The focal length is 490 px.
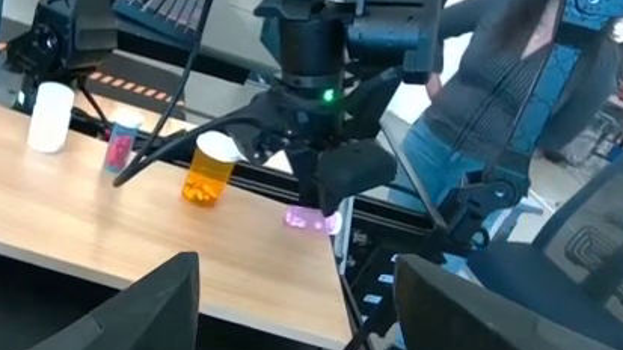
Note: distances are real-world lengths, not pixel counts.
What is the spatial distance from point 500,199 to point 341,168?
38.7 cm

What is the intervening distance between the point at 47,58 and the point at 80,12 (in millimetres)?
59

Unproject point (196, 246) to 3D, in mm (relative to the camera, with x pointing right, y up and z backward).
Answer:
(-102, -64, -425)

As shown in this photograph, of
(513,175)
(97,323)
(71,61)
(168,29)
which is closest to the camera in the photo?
(97,323)

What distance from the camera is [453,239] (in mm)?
758

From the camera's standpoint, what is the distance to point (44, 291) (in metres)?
0.361

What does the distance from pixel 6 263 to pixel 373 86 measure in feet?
1.115

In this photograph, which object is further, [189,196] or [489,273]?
[489,273]

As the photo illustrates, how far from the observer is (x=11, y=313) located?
0.332 meters

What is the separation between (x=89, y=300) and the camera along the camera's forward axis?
0.375m

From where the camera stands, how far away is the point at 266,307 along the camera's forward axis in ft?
1.319

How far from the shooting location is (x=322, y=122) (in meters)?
0.430

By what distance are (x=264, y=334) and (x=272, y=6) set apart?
11.18 inches

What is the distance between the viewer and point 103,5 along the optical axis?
48.1 centimetres

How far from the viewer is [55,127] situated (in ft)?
1.415

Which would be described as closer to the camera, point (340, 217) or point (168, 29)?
point (340, 217)

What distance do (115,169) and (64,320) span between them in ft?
0.528

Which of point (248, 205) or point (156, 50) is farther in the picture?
point (156, 50)

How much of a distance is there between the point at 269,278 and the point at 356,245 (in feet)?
0.963

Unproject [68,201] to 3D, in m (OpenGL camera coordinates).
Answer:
(-0.207, -0.022, -0.394)

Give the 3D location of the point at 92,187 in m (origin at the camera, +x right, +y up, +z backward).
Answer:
(-0.199, -0.011, -0.425)

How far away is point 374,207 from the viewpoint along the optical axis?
72.8cm

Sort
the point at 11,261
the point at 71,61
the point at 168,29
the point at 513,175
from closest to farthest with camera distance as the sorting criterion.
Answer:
the point at 11,261 → the point at 71,61 → the point at 513,175 → the point at 168,29
